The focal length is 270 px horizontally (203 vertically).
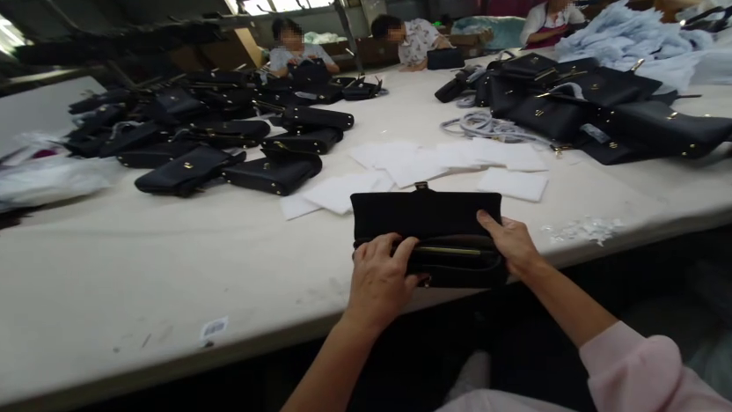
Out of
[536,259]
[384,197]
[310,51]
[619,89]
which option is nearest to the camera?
[536,259]

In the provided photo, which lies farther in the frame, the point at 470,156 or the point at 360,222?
the point at 470,156

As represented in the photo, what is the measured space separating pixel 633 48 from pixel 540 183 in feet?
3.477

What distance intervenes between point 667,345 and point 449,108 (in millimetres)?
1046

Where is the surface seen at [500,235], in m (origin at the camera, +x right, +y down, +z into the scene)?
(0.190, 0.057, 0.378)

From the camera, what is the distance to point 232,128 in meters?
1.169

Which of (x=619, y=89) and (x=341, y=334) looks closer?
(x=341, y=334)

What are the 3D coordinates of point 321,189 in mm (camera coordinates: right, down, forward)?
(-116, -62, 785)

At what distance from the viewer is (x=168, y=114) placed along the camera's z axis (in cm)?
128.1

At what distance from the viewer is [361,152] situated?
2.935 feet

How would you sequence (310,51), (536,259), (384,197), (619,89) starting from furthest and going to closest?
(310,51) > (619,89) > (384,197) > (536,259)

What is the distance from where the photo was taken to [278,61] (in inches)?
72.99

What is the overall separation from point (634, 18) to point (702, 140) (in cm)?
104.3

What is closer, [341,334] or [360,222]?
[341,334]

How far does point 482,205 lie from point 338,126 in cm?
75.6

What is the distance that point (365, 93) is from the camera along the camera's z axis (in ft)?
4.195

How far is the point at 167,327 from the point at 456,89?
1217 millimetres

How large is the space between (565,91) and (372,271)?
33.83 inches

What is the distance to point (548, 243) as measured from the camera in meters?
0.498

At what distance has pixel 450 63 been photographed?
4.699 feet

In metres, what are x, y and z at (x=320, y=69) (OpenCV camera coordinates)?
(-0.296, -1.118, 1.616)

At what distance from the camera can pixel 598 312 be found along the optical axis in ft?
1.003

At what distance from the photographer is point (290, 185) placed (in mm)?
797
